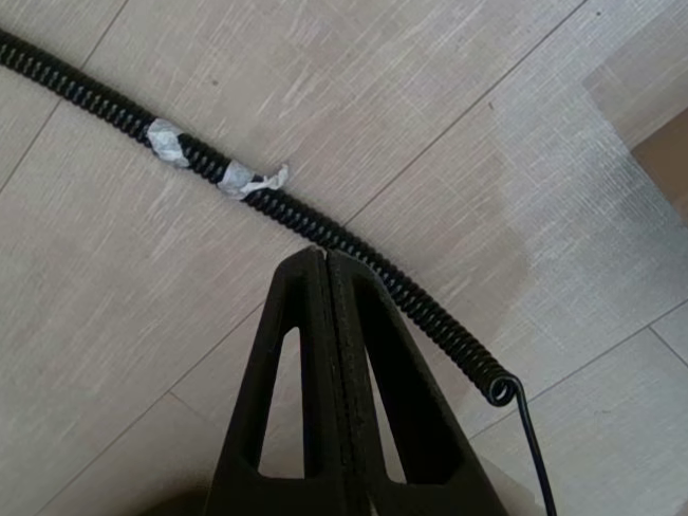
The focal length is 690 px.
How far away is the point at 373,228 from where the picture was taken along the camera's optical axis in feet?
1.60

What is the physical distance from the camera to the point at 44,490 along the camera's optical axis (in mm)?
644

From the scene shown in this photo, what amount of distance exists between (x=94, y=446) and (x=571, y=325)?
1.402ft

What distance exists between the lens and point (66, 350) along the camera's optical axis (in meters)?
0.56

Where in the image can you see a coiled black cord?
(117, 110)

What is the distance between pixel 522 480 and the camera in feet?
1.85

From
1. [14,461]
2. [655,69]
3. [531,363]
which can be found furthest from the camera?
[14,461]

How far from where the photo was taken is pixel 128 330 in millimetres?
547

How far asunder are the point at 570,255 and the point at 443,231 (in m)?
0.09

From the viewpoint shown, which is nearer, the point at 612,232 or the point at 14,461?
the point at 612,232

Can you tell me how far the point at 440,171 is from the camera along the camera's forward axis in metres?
0.47

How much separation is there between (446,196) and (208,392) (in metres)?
0.26

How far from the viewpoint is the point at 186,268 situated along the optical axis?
0.52 metres

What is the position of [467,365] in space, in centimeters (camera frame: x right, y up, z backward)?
(7.5, -6.7, -43.7)

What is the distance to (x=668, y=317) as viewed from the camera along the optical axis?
49.5 cm

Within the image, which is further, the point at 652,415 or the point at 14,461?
the point at 14,461

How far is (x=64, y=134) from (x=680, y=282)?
0.44 m

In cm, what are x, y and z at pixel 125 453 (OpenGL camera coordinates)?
(-20.6, -18.2, -60.8)
